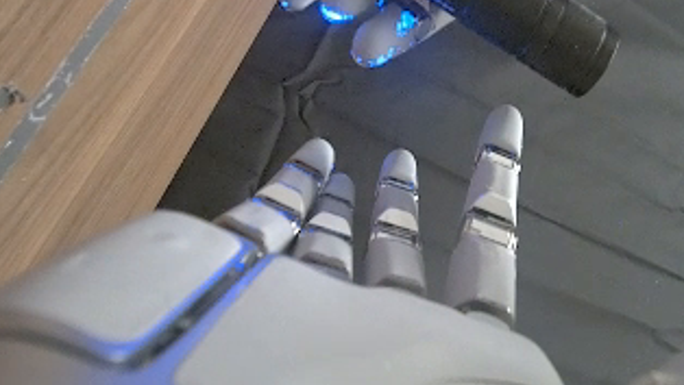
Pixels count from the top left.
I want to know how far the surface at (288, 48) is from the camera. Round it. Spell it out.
Sixty-two centimetres.
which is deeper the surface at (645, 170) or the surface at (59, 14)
The surface at (645, 170).
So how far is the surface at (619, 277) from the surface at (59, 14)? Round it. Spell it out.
Sixty-six centimetres.
